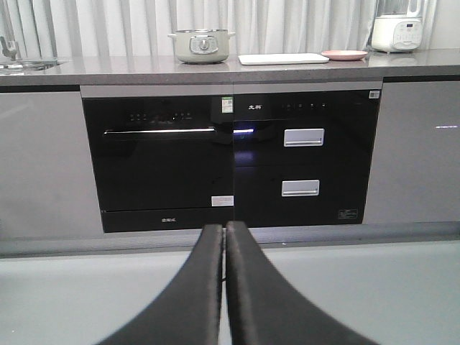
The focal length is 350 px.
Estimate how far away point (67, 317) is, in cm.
130.8
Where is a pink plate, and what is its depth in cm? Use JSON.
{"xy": [342, 55], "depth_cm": 155.1}
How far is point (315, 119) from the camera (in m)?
1.462
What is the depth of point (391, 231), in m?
1.686
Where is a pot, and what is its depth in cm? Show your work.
Pixel: (205, 46)
Edges: (175, 46), (228, 46)
Span in the image = 228 − 175 = 53 px
True span ≈ 23.8 cm
Depth = focal length × true span ÷ span in the image = 350 × 23.8 ÷ 53 = 157.2 cm
